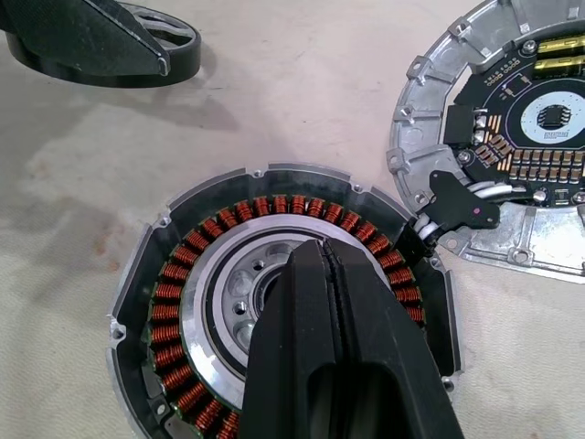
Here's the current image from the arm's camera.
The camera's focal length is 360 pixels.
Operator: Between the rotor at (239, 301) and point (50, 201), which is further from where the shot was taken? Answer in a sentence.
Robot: I think point (50, 201).
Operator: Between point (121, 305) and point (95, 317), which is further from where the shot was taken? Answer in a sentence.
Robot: I think point (95, 317).
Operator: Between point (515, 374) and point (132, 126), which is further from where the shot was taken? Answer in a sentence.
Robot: I think point (132, 126).
